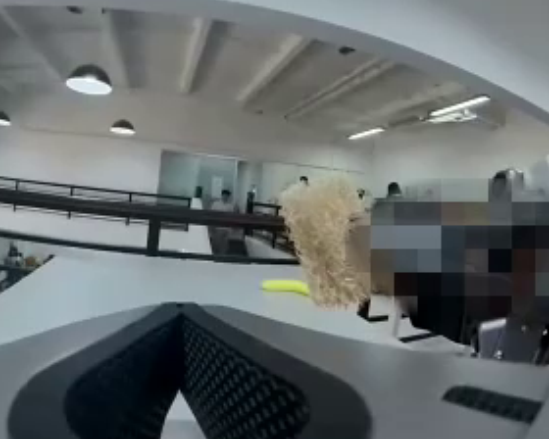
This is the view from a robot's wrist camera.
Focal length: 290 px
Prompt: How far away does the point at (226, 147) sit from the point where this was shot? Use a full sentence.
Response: Measured from the camera, the point at (226, 147) is 22.8 ft away.

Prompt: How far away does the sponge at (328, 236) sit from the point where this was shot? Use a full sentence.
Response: Measured from the camera, the sponge at (328, 236) is 0.6 ft away.

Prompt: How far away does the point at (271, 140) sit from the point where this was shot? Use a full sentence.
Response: Measured from the camera, the point at (271, 140) is 24.3 ft away.

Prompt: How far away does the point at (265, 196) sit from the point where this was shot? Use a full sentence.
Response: Measured from the camera, the point at (265, 196) is 25.1 ft away.

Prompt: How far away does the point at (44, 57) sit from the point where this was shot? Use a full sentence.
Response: Measured from the camera, the point at (44, 57) is 12.1 ft away.

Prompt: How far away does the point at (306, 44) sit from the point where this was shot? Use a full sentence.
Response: Measured from the camera, the point at (306, 44) is 14.1 ft away.

